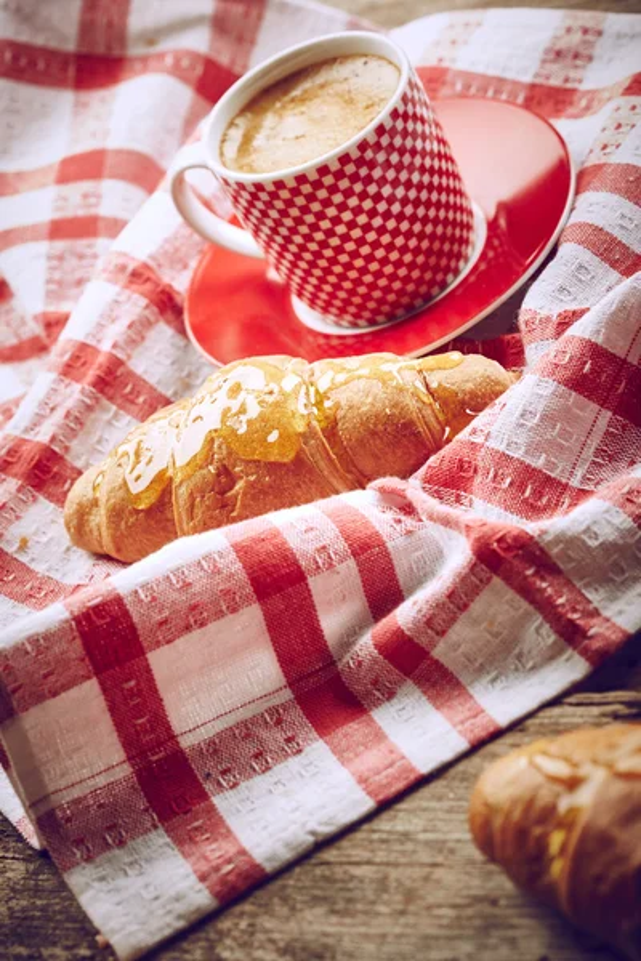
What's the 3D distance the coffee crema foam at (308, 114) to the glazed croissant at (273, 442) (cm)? 12.3 centimeters
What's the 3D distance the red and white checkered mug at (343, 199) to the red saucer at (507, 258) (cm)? 6.2 centimeters
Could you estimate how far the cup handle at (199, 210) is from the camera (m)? 0.510 meters
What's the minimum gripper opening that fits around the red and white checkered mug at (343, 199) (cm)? 8.5 centimeters
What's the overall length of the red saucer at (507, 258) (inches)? 5.7 inches
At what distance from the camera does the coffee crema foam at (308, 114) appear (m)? 0.484 meters
